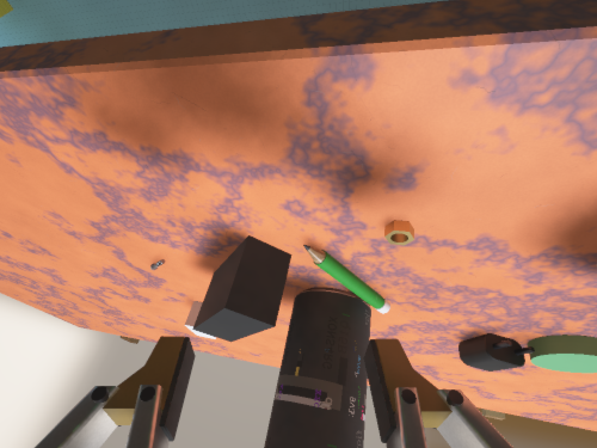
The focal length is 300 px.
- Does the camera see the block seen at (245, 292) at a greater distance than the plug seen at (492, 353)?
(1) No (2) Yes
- (1) No
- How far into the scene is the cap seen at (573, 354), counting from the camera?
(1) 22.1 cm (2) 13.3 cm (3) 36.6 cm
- (1) 22.1 cm
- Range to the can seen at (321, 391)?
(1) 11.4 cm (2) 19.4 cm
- (2) 19.4 cm
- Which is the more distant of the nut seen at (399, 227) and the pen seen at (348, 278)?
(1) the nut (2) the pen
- (2) the pen
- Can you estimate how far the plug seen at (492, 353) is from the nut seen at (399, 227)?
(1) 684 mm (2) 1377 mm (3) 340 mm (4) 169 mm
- (4) 169 mm
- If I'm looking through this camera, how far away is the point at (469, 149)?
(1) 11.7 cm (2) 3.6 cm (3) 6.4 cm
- (1) 11.7 cm
